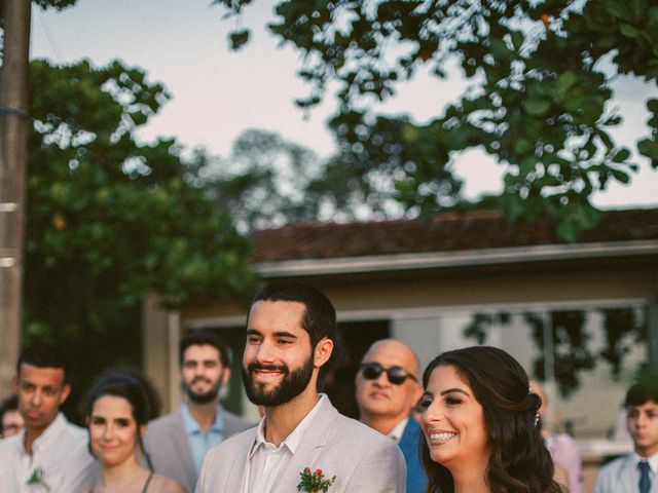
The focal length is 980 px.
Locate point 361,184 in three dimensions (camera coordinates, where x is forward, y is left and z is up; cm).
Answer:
(4088, -134, 258)

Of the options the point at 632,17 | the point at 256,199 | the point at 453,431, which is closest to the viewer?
the point at 453,431

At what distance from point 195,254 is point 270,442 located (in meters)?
9.10

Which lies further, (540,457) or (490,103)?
(490,103)

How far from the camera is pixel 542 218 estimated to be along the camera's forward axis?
5484mm

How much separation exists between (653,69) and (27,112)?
3.13 meters

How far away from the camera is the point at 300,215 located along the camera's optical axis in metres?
44.7

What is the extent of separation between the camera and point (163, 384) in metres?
15.0

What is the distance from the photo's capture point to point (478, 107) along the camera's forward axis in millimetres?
5160

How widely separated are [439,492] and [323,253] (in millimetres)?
10326

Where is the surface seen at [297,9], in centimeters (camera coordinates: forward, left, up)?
(541, 17, 130)

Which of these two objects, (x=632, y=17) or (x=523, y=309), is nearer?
(x=632, y=17)

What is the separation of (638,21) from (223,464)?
2.84m

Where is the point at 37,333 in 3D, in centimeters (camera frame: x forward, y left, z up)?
(1160, 343, -102)

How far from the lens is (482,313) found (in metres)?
13.7

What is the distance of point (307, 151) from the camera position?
48938 millimetres

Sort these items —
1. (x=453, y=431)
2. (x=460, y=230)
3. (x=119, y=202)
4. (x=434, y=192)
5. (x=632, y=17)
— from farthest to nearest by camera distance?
(x=460, y=230), (x=119, y=202), (x=434, y=192), (x=632, y=17), (x=453, y=431)

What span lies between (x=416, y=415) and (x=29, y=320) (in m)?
7.98

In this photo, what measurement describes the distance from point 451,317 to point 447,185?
22.0 metres

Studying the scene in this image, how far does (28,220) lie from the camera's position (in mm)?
11797

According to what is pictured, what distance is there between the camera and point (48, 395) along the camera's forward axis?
17.6ft

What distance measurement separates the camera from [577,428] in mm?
13195

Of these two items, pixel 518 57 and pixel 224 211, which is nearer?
pixel 518 57
